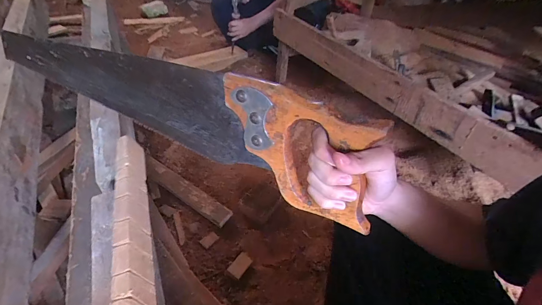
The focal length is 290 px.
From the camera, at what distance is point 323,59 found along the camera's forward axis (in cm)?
106.2

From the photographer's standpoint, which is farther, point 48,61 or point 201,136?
point 48,61

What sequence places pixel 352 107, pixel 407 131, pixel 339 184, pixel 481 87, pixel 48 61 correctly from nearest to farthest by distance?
pixel 339 184 → pixel 48 61 → pixel 481 87 → pixel 407 131 → pixel 352 107

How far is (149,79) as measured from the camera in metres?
0.347

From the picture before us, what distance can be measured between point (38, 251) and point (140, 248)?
639 mm

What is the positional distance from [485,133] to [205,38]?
1830mm

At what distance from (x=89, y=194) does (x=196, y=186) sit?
0.388 meters

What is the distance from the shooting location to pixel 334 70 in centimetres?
105.7

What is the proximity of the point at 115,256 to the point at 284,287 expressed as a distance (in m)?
0.520

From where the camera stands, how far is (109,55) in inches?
13.79

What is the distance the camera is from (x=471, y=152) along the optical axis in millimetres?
725

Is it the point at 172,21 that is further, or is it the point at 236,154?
the point at 172,21

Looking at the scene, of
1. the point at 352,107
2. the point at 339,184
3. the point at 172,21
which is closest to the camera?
the point at 339,184

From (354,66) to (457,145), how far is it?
419 mm

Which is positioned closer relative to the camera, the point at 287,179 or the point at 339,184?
the point at 339,184

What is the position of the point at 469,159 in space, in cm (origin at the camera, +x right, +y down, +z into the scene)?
(50.9, 1.9, 73.2)

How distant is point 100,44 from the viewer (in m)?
0.836

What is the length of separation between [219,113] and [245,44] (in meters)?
1.384

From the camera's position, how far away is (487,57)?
5.611ft

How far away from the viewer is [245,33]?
153.2 cm

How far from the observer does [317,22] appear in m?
1.913

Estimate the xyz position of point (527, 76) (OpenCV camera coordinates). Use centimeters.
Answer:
(142.8, -42.2, 159.0)

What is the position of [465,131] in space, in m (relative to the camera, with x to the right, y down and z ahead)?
(0.488, -0.051, 0.717)
